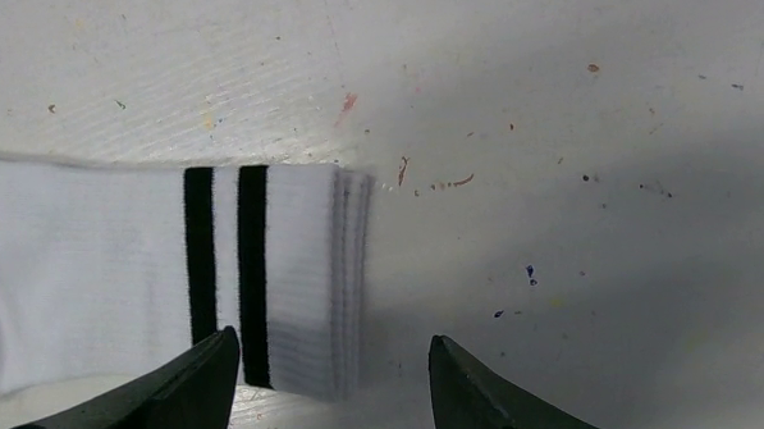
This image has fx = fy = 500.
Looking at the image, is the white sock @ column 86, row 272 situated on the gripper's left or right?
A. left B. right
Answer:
A
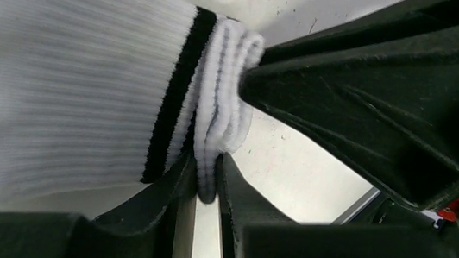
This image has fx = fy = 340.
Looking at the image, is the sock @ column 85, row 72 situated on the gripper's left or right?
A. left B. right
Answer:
A
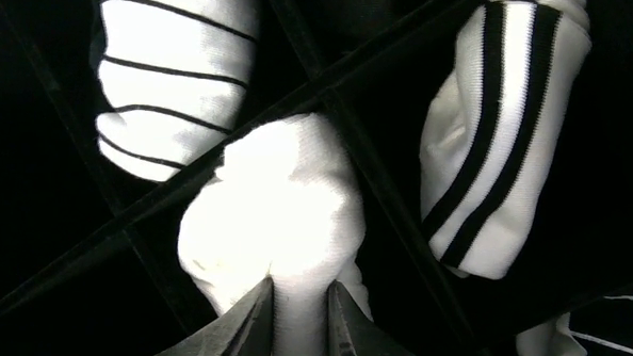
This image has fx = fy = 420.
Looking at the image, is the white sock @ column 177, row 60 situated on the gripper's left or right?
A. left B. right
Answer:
A
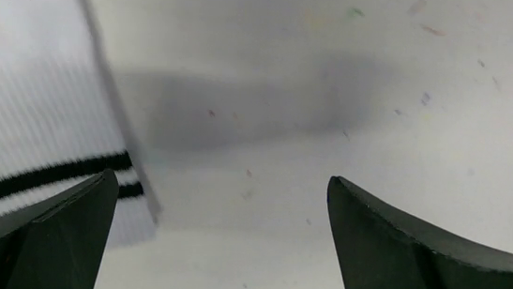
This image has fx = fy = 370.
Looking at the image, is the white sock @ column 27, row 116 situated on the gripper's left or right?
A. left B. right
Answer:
A
